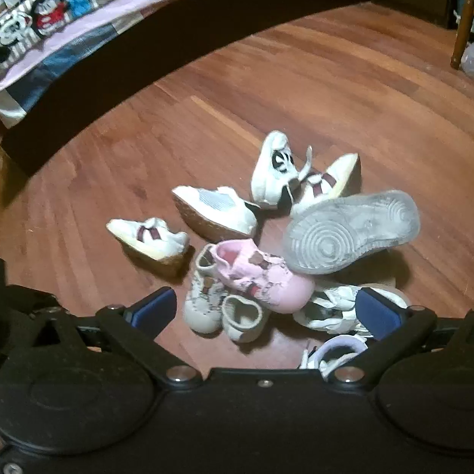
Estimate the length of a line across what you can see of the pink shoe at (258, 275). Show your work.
Real span: about 5.7 cm
Edges: (247, 295), (271, 255)
Apparent span = sqrt((271 - 247)^2 + (295 - 255)^2) = 47 px
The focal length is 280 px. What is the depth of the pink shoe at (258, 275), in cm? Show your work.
Distance from the camera = focal length * real span / apparent span = 280 * 5.7 / 47 = 34.0 cm
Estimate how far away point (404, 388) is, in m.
0.048
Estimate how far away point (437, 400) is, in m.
0.042
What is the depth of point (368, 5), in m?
1.075
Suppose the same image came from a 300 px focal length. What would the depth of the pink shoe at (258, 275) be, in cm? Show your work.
Distance from the camera = focal length * real span / apparent span = 300 * 5.7 / 47 = 36.4 cm
